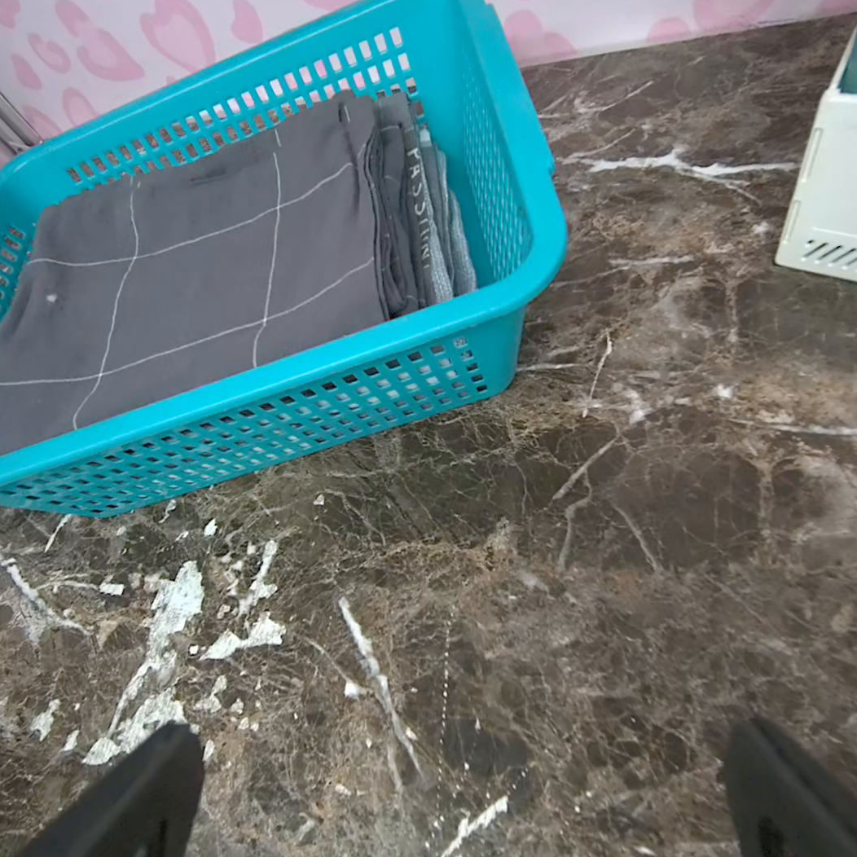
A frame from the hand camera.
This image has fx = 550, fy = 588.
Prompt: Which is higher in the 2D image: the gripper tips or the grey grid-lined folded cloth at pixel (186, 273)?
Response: In the 2D image, the grey grid-lined folded cloth at pixel (186, 273) appears higher than the gripper tips.

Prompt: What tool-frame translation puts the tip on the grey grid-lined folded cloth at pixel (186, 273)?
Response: Travel 15.9 cm to the left, 2.8 cm up and 26.3 cm forward.

